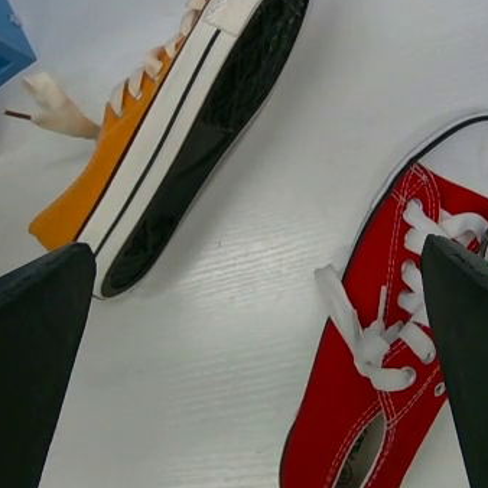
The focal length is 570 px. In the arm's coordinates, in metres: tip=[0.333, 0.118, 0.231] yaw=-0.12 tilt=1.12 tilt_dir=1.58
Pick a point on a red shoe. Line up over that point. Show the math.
Red shoe: pixel (374, 399)
Spot straight below the gripper: (351, 284)
Gap right in the picture: about 0.012 m
Gap up in the picture: about -0.057 m
Picture right, in the arm's axes = (cos(yaw), sin(yaw)) = (cos(-0.12), sin(-0.12)) = (0.993, -0.120)
Picture up, in the arm's axes = (-sin(yaw), cos(yaw)) = (0.120, 0.993)
Move = gap right * picture right + gap up * picture up = 0.012 * (0.993, -0.120) + (-0.057) * (0.120, 0.993) = (0.005, -0.058) m
New position = tip + move = (0.333, 0.118) + (0.005, -0.058) = (0.338, 0.060) m
Length of the move = sqrt(0.005^2 + (-0.058)^2) = 0.058 m
Lined up already (within 0.02 m)? 0.058 >= 0.02, so no
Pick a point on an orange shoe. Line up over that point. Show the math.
Orange shoe: pixel (181, 110)
Spot straight below the gripper: (351, 284)
Gap right in the picture: about -0.077 m
Gap up in the picture: about 0.088 m
Picture right, in the arm's axes = (cos(yaw), sin(yaw)) = (cos(-0.12), sin(-0.12)) = (0.993, -0.120)
Picture up, in the arm's axes = (-sin(yaw), cos(yaw)) = (0.120, 0.993)
Move = gap right * picture right + gap up * picture up = -0.077 * (0.993, -0.120) + 0.088 * (0.120, 0.993) = (-0.066, 0.097) m
New position = tip + move = (0.333, 0.118) + (-0.066, 0.097) = (0.267, 0.215) m
Length of the move = sqrt((-0.066)^2 + 0.097^2) = 0.117 m
Lined up already (within 0.02 m)? 0.117 >= 0.02, so no
